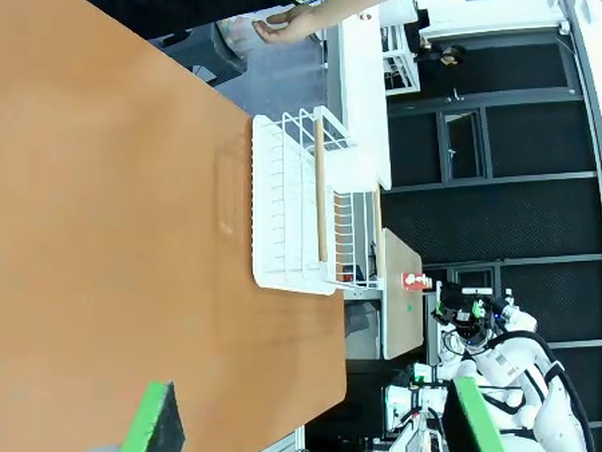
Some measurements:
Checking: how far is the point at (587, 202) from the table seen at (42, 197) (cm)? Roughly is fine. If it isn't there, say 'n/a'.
402
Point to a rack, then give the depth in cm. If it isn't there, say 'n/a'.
(301, 203), 99 cm
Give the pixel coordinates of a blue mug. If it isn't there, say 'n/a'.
n/a
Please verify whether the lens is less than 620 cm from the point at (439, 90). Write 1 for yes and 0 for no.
1
